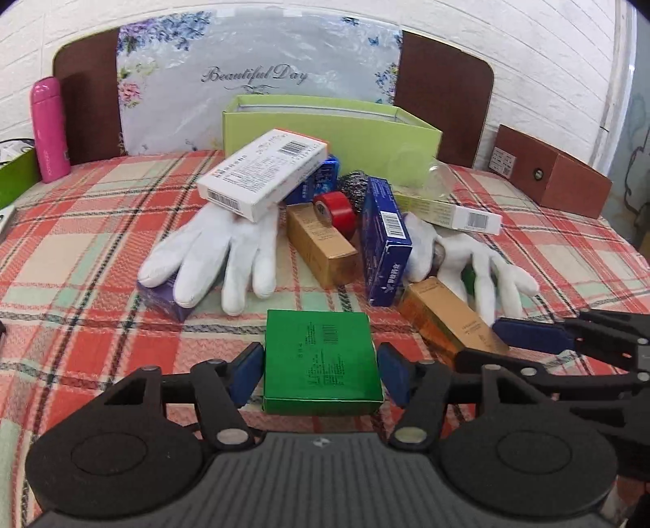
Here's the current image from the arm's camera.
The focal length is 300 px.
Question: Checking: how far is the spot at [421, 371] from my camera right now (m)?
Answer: 0.098 m.

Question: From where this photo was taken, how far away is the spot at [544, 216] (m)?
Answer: 0.415 m.

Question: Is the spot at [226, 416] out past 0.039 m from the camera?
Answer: Yes.

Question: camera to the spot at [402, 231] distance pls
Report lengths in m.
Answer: 0.193 m.

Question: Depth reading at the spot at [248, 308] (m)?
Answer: 0.201 m.

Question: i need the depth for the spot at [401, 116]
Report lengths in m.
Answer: 0.444 m.

